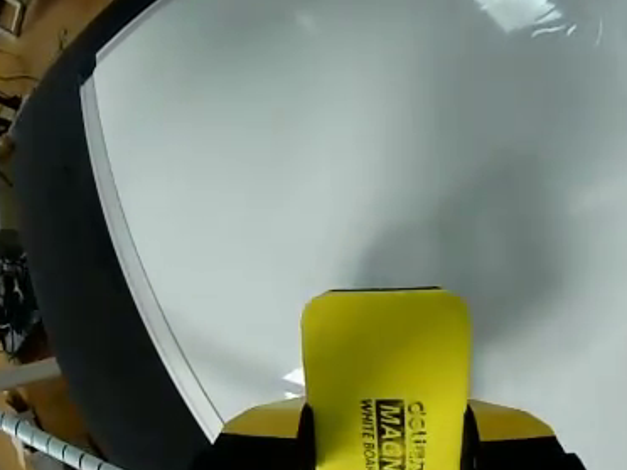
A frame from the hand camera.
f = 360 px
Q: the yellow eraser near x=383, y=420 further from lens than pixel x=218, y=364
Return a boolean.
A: False
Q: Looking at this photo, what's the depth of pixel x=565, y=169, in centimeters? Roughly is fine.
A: About 14 cm
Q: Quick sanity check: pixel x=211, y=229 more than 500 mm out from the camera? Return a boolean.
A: False
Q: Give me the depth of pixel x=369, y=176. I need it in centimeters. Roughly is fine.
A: About 17 cm
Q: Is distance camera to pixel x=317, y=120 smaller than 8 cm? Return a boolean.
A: False
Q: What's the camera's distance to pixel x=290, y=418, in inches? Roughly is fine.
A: About 3 in
